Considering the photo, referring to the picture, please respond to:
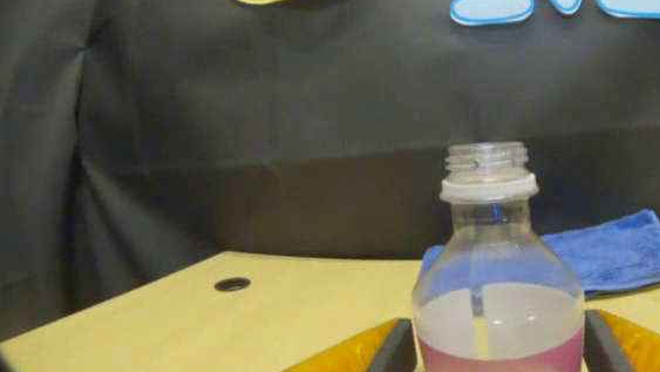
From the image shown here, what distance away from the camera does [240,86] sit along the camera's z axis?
0.637m

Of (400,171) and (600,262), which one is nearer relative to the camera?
(600,262)

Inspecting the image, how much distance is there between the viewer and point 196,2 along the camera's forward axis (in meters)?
0.666

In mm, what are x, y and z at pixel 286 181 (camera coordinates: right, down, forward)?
(-74, -8, 634)

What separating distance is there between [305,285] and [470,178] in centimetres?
47.8

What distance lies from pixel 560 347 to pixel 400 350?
0.194 feet

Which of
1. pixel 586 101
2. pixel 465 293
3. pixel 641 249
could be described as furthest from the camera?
pixel 586 101

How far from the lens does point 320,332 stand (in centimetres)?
40.2

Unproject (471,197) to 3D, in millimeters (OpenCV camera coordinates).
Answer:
(45, 5, 113)

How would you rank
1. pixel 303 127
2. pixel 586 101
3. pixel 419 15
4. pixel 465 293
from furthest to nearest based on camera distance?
pixel 303 127
pixel 419 15
pixel 586 101
pixel 465 293

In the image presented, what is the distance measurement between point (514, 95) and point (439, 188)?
0.620 ft

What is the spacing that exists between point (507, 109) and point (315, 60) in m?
0.312

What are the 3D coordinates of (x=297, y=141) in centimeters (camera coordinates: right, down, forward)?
(-5.6, -7.9, 60.8)

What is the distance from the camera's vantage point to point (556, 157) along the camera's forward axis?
45.1 centimetres

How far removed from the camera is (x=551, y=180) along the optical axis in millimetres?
462

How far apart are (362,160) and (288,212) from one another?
0.581ft

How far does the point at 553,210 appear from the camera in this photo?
0.470m

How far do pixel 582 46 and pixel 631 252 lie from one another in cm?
34.2

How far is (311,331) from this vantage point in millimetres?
409

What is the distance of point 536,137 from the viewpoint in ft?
1.499

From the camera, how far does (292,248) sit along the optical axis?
67.4 centimetres

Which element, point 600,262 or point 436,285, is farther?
point 600,262

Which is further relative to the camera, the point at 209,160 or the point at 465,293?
the point at 209,160
